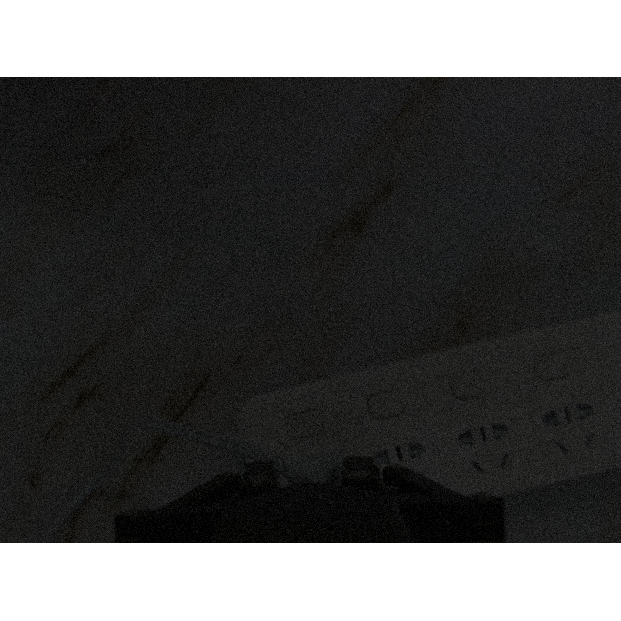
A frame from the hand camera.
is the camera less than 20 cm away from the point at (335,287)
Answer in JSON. {"value": false}
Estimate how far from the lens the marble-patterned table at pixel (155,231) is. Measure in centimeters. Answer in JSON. {"value_cm": 33}
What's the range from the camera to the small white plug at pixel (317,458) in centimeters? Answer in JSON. {"value_cm": 29}
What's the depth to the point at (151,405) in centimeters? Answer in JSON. {"value_cm": 32}
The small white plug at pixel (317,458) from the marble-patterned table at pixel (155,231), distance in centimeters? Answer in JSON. {"value_cm": 15}
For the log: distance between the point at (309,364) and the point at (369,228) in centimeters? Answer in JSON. {"value_cm": 8}
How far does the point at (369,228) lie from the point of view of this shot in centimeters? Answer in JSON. {"value_cm": 33}
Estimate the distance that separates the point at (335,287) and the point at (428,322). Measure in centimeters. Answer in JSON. {"value_cm": 5}
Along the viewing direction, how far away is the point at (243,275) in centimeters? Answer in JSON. {"value_cm": 33}
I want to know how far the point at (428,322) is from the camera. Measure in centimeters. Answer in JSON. {"value_cm": 32}
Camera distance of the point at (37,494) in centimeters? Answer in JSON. {"value_cm": 32}
